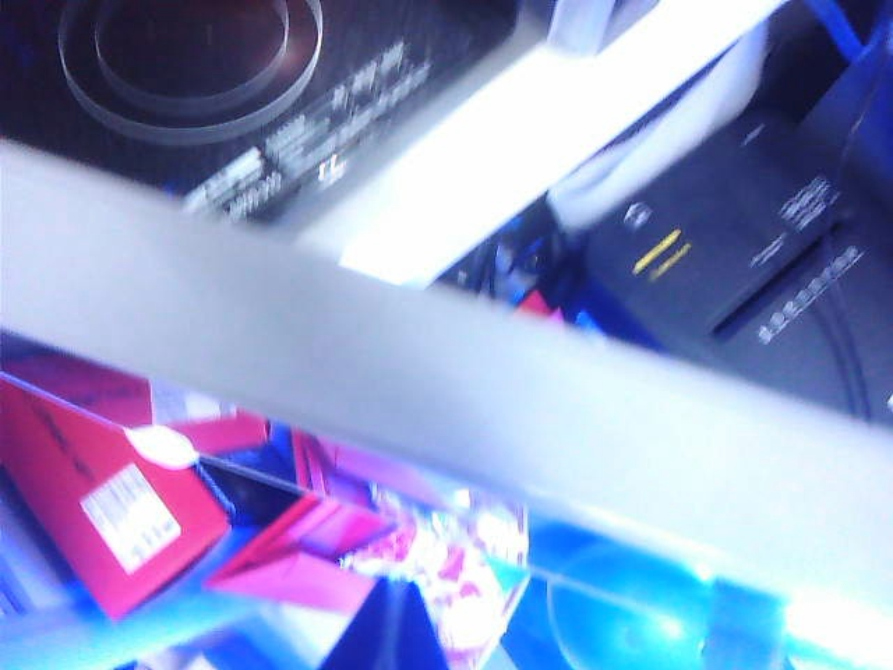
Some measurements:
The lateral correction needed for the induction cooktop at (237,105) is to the left.
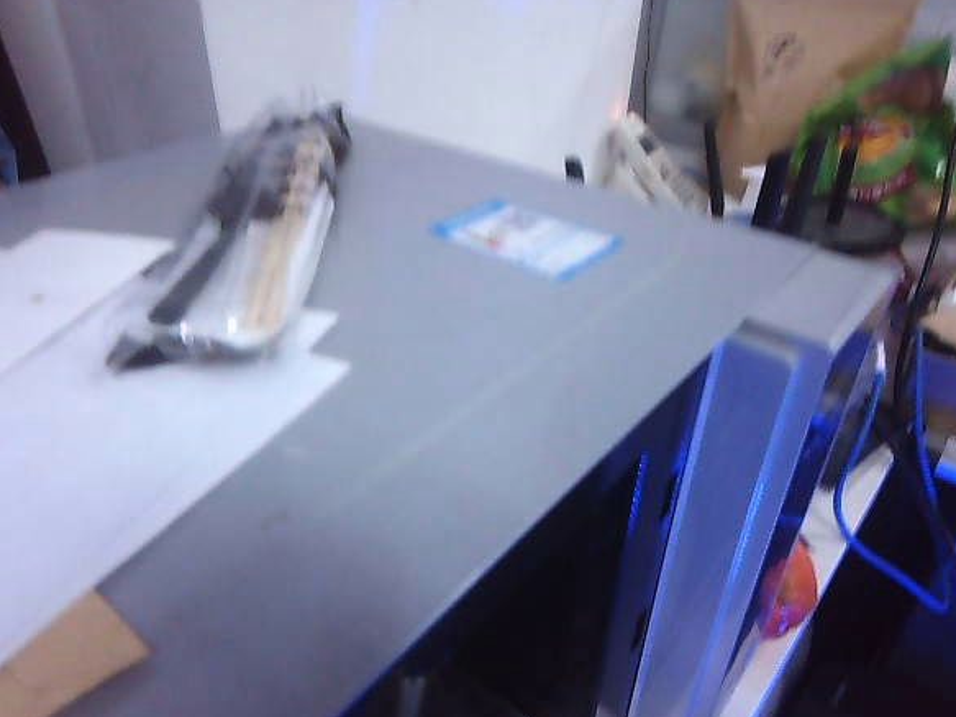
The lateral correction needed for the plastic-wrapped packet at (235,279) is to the left.
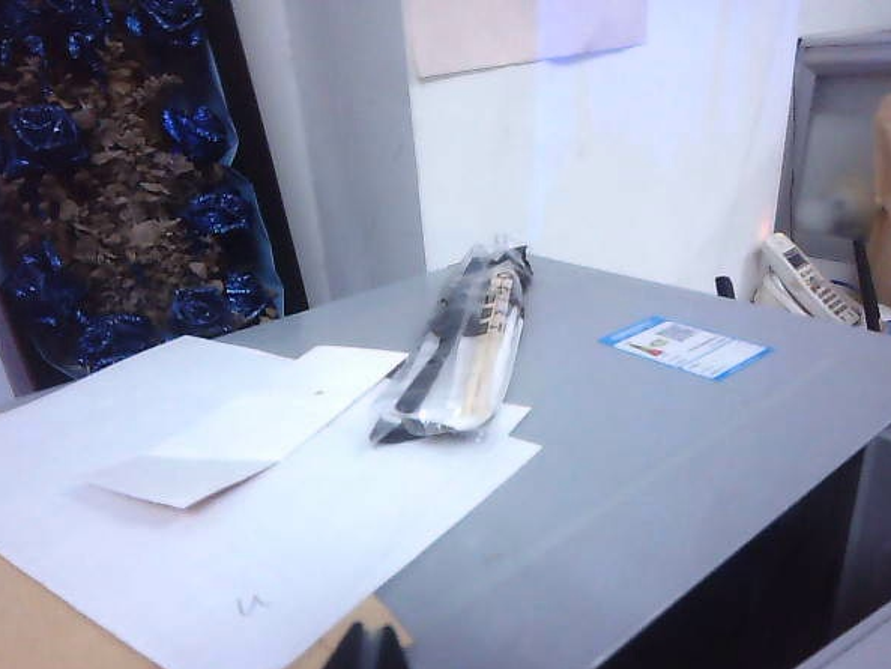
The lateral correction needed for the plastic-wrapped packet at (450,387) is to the right.
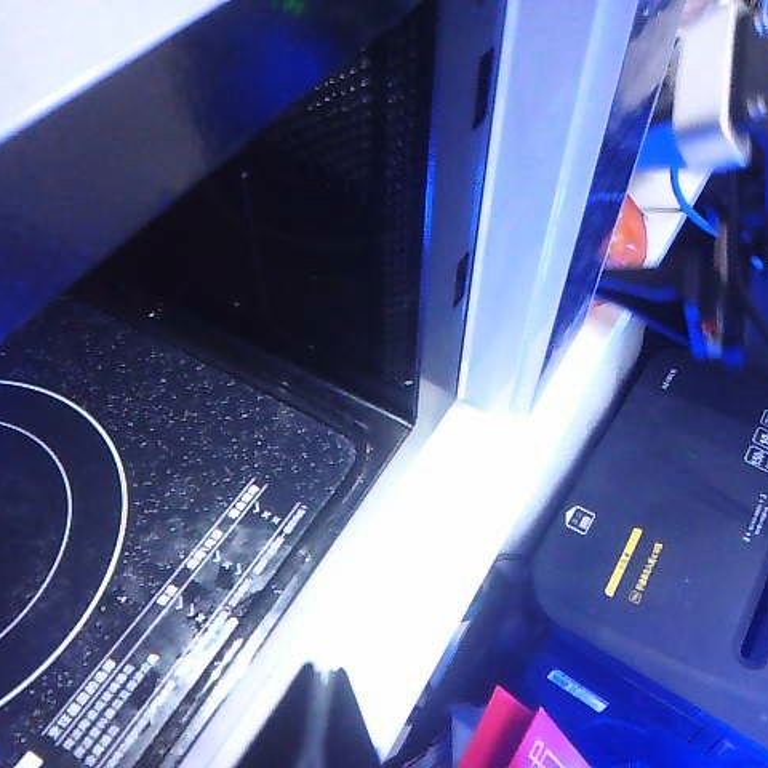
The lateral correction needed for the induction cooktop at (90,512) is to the left.
